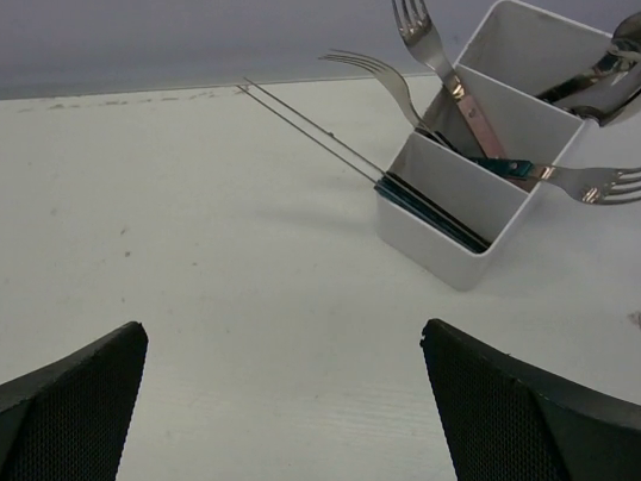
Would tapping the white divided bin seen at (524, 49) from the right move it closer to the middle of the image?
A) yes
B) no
A
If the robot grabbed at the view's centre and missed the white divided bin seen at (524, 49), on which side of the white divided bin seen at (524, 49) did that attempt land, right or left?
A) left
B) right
A
